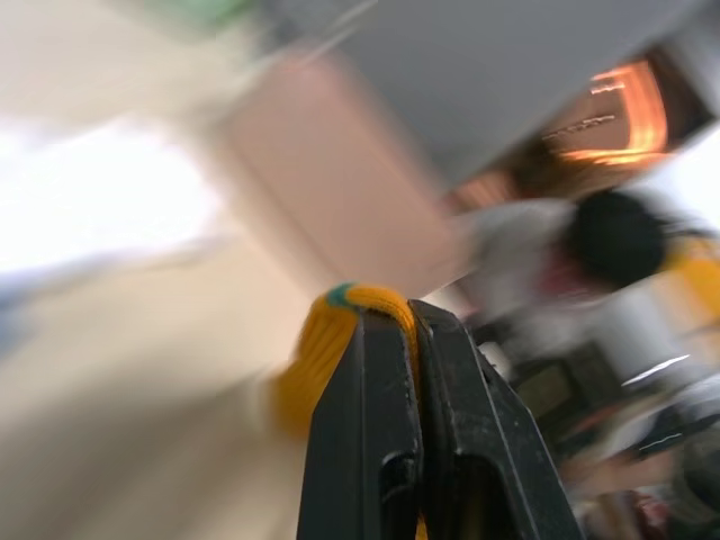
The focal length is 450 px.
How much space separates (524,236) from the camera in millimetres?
929

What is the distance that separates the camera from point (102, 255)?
0.228m

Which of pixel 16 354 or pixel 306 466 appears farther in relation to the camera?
pixel 16 354

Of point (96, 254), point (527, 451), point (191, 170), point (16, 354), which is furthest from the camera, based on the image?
point (191, 170)

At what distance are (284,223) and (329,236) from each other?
39 millimetres

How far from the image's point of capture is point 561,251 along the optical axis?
0.885 metres

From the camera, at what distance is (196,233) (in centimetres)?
29.6

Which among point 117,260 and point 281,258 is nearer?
point 117,260

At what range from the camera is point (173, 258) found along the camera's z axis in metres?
0.270

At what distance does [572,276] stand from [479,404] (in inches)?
35.58

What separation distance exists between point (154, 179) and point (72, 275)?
0.099m

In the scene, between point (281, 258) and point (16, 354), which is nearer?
point (16, 354)

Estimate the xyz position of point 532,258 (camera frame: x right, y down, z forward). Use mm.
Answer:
(355, -20, 914)

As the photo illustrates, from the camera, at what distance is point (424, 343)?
0.241ft

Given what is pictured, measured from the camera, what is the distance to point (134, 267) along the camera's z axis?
24.8cm

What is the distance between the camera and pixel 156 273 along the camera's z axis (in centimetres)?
26.1

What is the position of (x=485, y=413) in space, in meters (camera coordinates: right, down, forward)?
(0.017, 0.020, 0.061)

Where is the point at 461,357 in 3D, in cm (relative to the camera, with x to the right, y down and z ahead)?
(1.6, 1.4, 6.9)

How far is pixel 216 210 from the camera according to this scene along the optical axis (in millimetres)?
348

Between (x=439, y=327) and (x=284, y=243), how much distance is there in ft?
1.003

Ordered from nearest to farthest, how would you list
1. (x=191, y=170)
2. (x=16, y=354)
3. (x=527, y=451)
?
(x=527, y=451), (x=16, y=354), (x=191, y=170)

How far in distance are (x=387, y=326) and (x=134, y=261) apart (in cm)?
21.5
